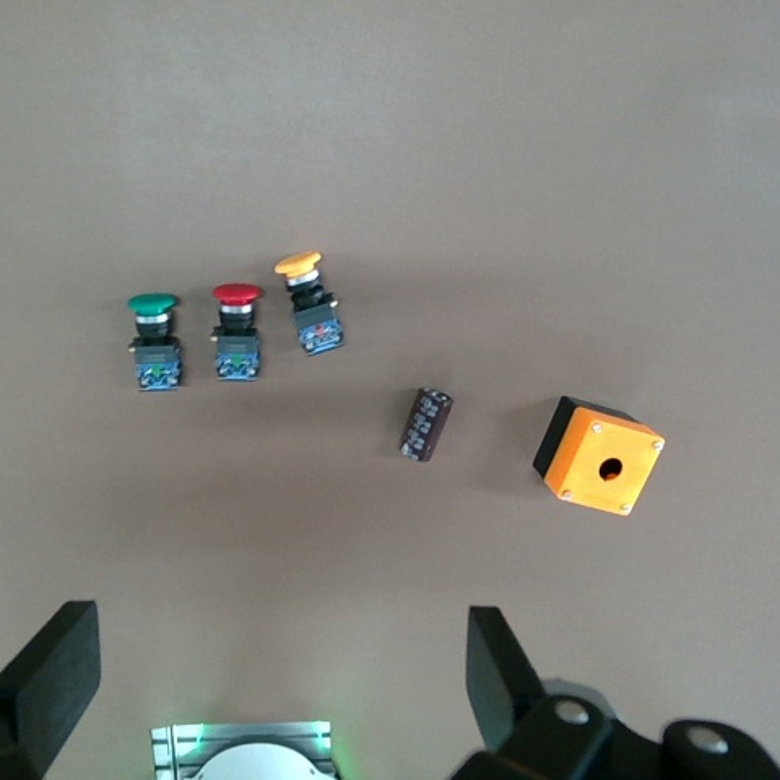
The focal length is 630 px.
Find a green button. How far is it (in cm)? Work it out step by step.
Pixel: (151, 304)
Opposite edges: (127, 304), (174, 304)
Size in pixels = 174 - 127 = 47 px
Physical size ≈ 3.8 cm
Depth = focal length × physical size / size in pixels = 630 × 3.8 / 47 = 50.9 cm
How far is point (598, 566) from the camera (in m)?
0.648
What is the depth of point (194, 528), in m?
0.608
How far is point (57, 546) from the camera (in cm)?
60.7
